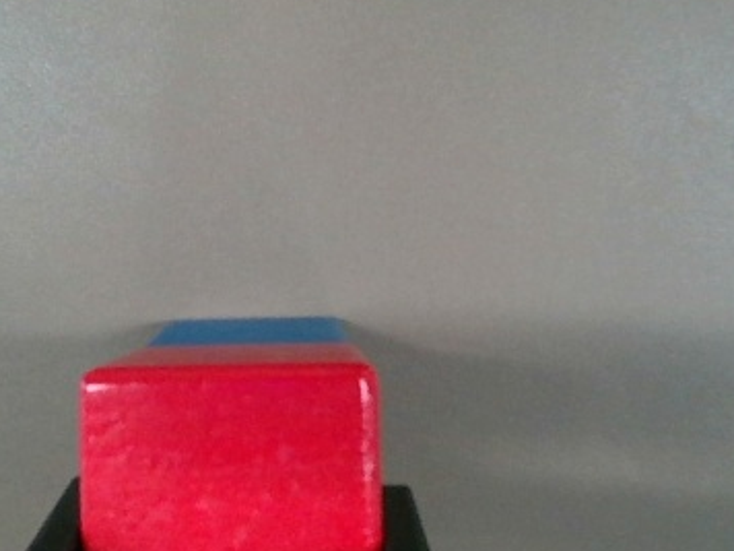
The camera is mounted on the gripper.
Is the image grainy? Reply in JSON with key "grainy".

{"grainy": true}

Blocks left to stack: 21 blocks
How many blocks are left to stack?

There are 21 blocks left to stack.

depth check: pixel <314, 417> vs pixel <629, 461>, which is farther
Tell me briefly.

The more distant is pixel <629, 461>.

How far is pixel <165, 157> from where the picture was taken? Tell me briefly.

Approximately 225 mm.

Depth reading at pixel <436, 475>? Tell me briefly.

The depth is 241 mm.

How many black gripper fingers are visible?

Two, partly visible

How far does the camera sit from the red block @ <234, 506>? Tell me briefly.

Maybe 133 mm.

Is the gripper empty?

No, there is a red block between its jaws.

